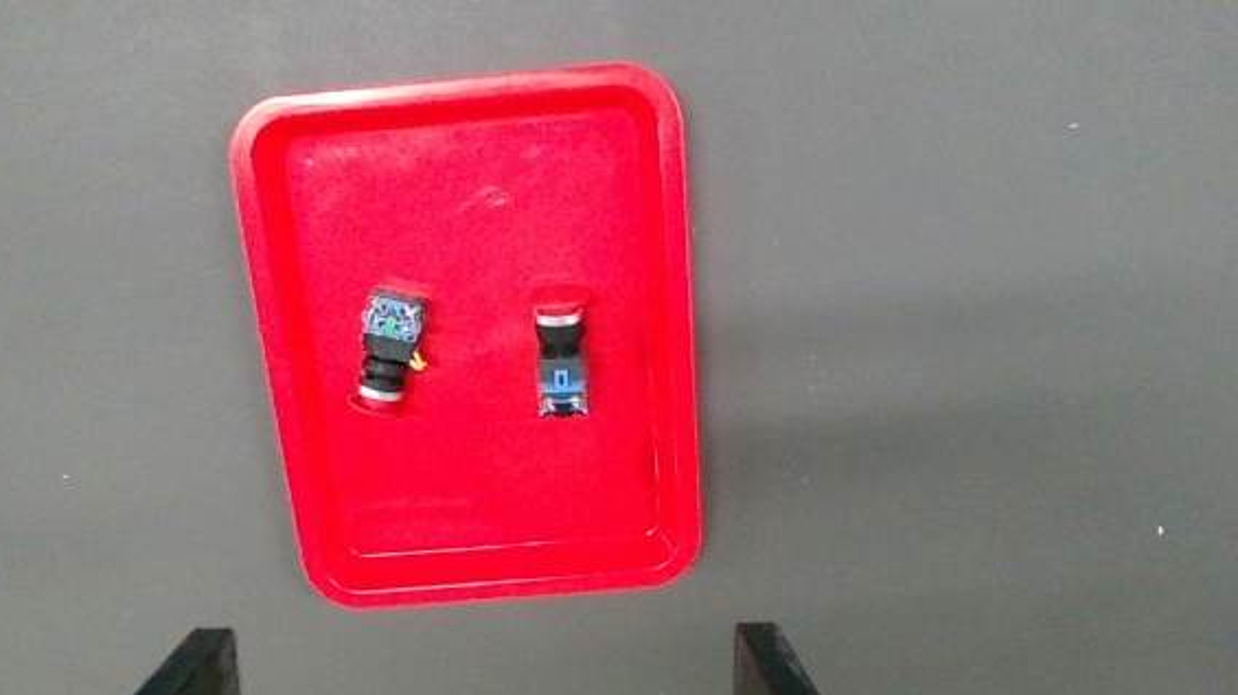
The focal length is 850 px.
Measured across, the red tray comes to 26.9 cm.
